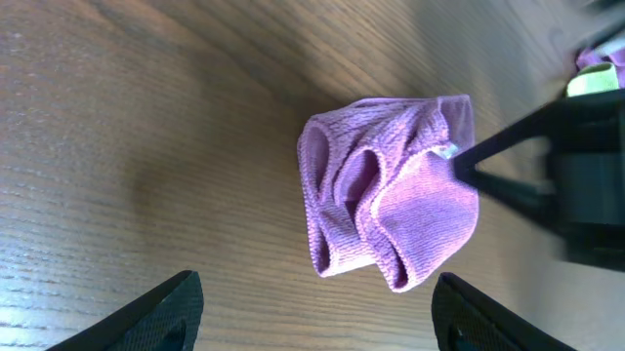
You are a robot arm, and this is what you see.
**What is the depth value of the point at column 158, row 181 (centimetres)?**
15.9 cm.

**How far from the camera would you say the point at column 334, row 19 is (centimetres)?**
22.7 cm.

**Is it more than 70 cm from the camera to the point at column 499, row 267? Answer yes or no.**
No.

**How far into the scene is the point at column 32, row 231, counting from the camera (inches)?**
5.2 in.

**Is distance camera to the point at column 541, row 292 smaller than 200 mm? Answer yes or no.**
No.

